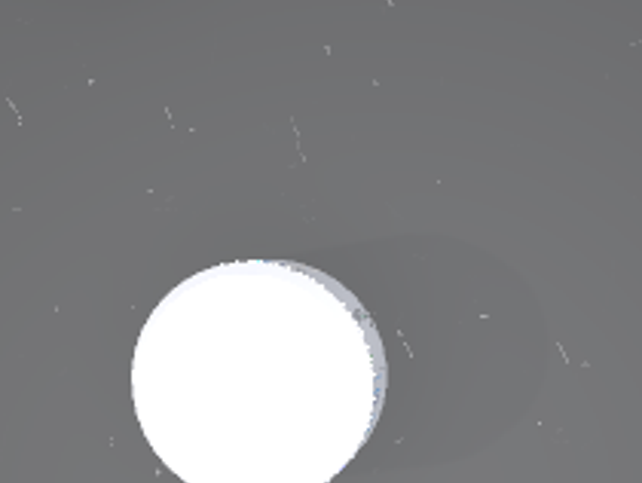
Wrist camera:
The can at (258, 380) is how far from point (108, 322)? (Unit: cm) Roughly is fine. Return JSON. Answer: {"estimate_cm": 8}
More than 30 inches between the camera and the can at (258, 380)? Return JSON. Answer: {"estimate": false}
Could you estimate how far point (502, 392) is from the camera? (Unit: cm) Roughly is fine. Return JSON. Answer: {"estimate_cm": 37}
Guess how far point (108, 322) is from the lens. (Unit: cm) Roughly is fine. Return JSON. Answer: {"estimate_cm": 41}
